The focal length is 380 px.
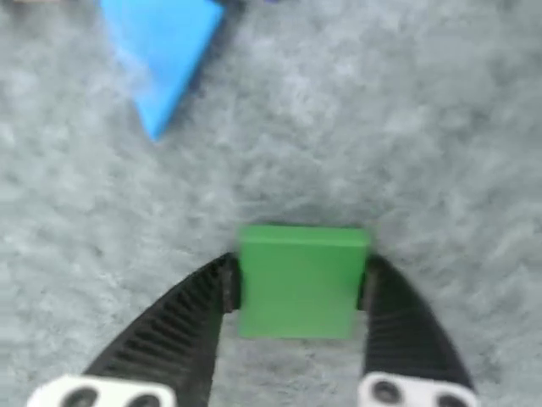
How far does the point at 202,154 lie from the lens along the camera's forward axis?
0.333 feet

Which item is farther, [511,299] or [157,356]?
[511,299]

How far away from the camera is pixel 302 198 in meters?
0.107

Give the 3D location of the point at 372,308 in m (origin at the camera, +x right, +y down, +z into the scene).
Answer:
(0.024, 0.027, 0.099)

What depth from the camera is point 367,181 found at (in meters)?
0.105

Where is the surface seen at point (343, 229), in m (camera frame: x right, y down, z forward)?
(0.018, 0.007, 0.109)

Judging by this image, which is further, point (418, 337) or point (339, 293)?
point (339, 293)

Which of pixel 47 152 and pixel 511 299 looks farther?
pixel 511 299

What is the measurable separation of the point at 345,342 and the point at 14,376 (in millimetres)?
117

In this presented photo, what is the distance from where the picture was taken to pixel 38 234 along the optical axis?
11.1cm

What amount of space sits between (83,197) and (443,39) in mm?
102

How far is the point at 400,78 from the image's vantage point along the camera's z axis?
9.4 cm

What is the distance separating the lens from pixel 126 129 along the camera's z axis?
0.099 metres

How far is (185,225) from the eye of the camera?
110 millimetres

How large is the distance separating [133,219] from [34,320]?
0.053 metres

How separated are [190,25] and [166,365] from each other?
7.3 cm

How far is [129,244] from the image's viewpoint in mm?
113

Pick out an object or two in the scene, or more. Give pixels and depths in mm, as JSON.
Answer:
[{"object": "blue triangle", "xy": [162, 43], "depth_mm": 85}]
